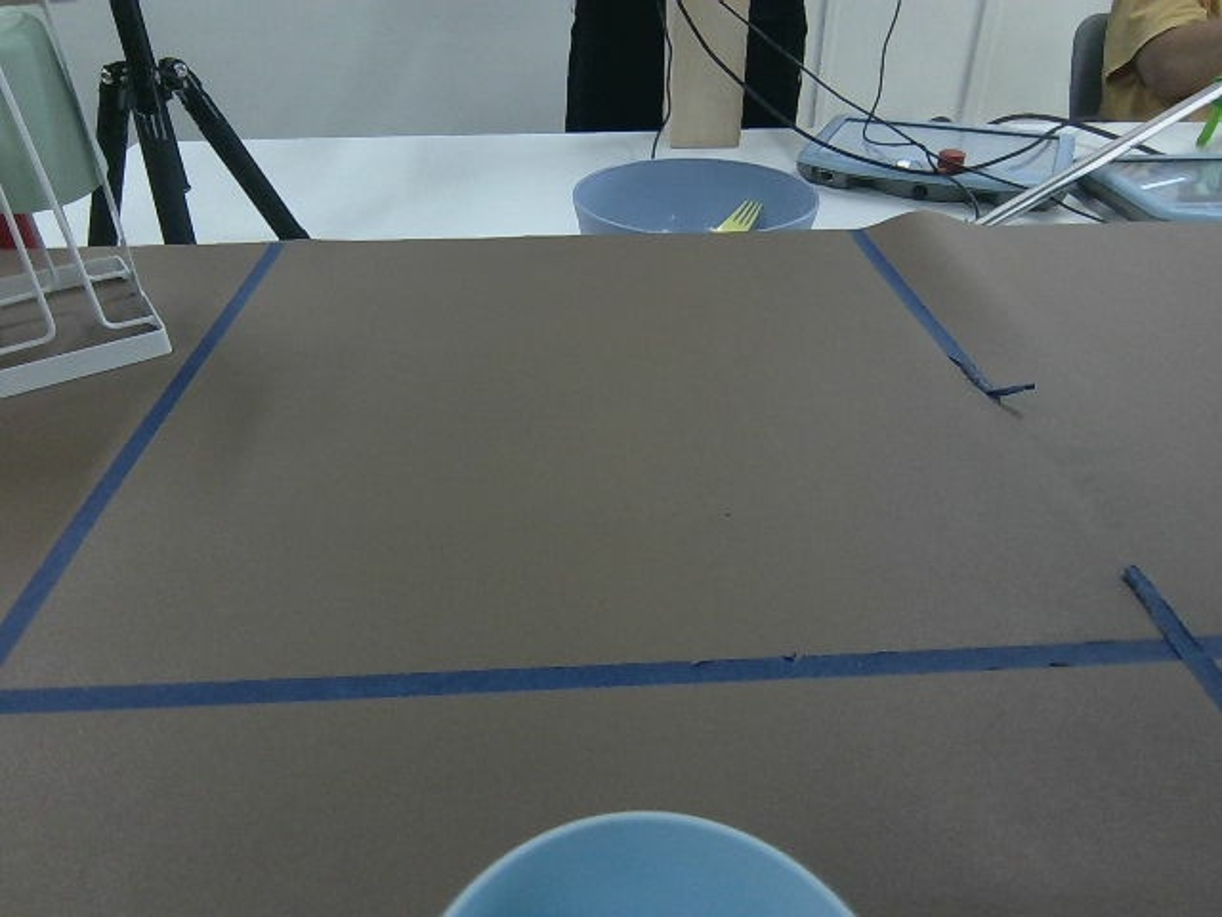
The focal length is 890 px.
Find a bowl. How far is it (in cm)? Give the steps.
Pixel: (652, 195)
Edges: (573, 198), (816, 193)
Size in the image = √((816 − 573)² + (198 − 193)²) = 243 px
Real size ≈ 19.7 cm
Distance = focal length × real size / size in the image = 890 × 19.7 / 243 = 72.2 cm
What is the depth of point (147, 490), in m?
0.37
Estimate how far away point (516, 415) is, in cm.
42.2
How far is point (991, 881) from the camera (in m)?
0.23
